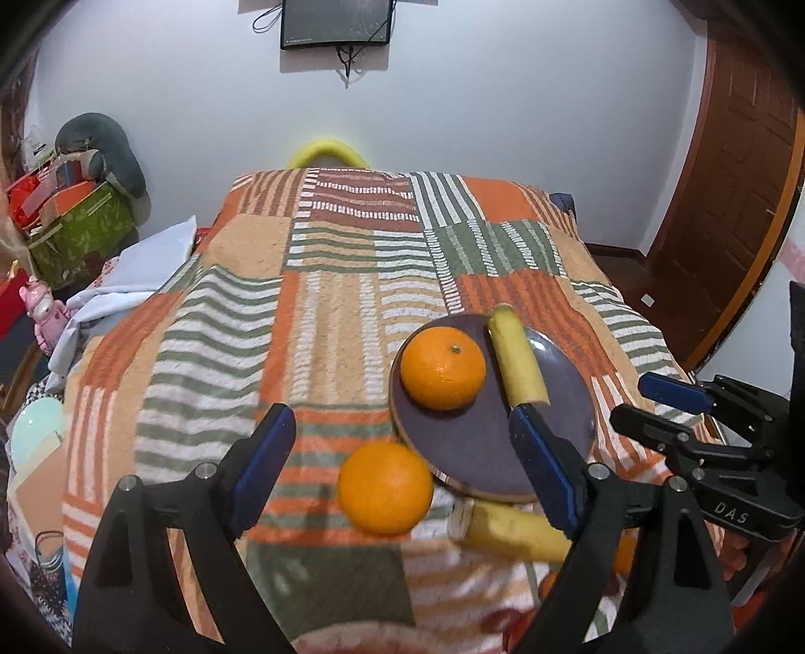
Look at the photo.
Assess: is the large orange at pixel (443, 366) narrow enough for a finger spread of 5.1 centimeters?
No

the move from the large orange at pixel (443, 366) to the dark purple plate at pixel (465, 445) in camera left/right, up/down, forward/back? Use cm.
2.1 right; 6.6 down; 0.7 forward

